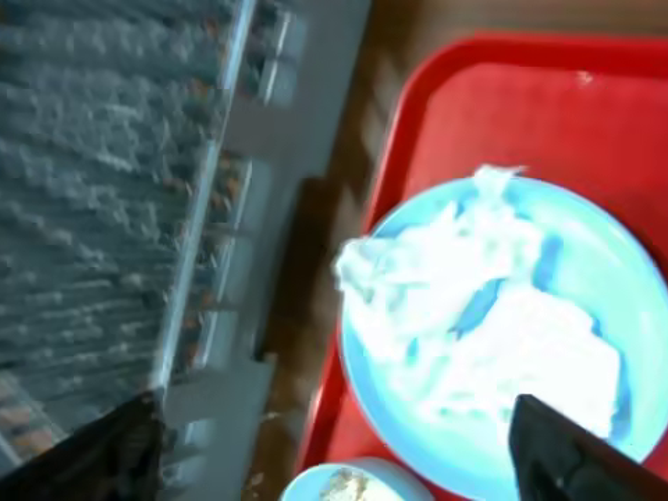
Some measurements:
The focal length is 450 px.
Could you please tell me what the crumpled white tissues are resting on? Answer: A light blue plate.
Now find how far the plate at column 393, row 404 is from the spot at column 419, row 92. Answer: ~203 mm
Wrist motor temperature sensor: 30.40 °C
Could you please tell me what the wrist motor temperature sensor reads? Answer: It reads 30.40 °C.
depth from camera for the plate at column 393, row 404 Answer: ~296 mm
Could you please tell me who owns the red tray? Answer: I'm afraid the photo can't show who owns the red tray.
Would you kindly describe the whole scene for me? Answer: A red tray on a brown surface holds a light blue round dish with crumpled white tissue-like material on it, and part of a smaller round container is visible at the bottom. To the left is a grey rack-like structure with rows of metallic-looking items. Dark gripper fingers show at the lower edges, and the image is somewhat blurry.
